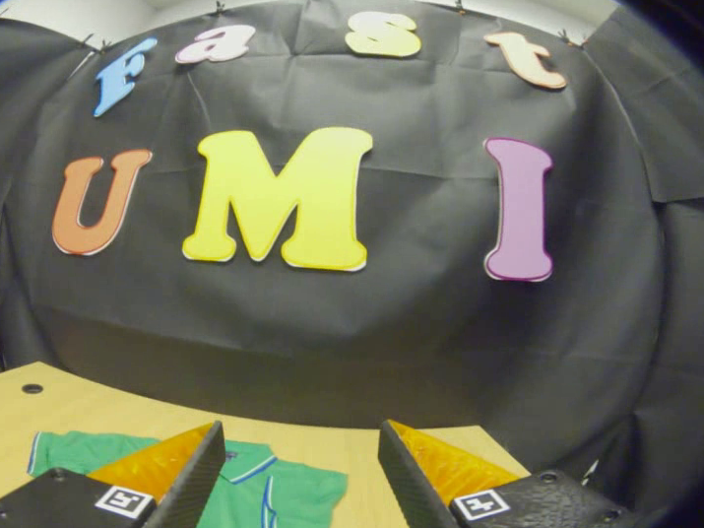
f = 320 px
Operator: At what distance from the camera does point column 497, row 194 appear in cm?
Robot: 54.1
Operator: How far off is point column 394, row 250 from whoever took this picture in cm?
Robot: 54.1
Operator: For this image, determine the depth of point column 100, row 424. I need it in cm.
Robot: 36.8
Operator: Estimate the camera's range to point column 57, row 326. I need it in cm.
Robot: 49.8
